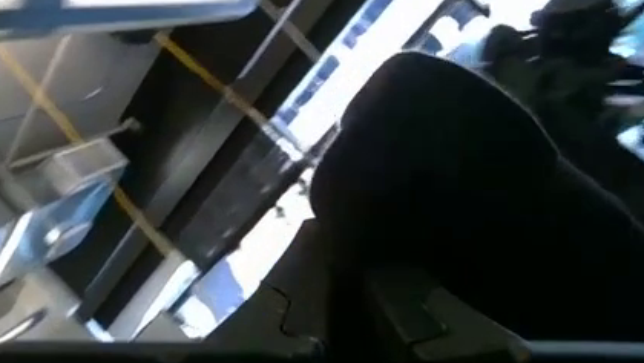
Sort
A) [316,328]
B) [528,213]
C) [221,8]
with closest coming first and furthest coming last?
1. [316,328]
2. [528,213]
3. [221,8]

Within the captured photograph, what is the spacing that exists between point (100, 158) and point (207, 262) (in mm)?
1290

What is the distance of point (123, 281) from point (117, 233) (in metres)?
0.492

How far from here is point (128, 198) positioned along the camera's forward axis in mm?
4332

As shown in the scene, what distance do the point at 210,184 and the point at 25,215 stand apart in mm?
1411

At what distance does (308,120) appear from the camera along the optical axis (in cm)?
369.7

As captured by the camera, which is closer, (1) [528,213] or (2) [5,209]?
(1) [528,213]

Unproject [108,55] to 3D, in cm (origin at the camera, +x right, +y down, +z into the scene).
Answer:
(-148.2, -86.8, 329.4)

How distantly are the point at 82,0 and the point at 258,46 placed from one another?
220.2cm

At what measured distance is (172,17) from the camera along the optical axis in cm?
191.8

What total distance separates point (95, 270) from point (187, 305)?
3.553 feet

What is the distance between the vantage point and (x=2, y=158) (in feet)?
10.312

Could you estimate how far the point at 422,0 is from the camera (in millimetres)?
3280

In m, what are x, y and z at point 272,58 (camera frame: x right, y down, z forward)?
(-0.369, -0.898, 3.572)

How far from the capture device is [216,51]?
3.658 meters

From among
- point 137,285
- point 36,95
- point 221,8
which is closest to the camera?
point 221,8

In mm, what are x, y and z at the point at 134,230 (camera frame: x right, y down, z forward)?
(-1743, 453, 4521)

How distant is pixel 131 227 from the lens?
178.11 inches

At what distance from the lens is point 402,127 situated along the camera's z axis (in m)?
0.093

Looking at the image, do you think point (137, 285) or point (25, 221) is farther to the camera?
point (137, 285)

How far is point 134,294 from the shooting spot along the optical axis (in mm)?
4747

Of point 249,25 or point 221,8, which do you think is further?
point 249,25

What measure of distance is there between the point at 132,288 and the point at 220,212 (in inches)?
53.60
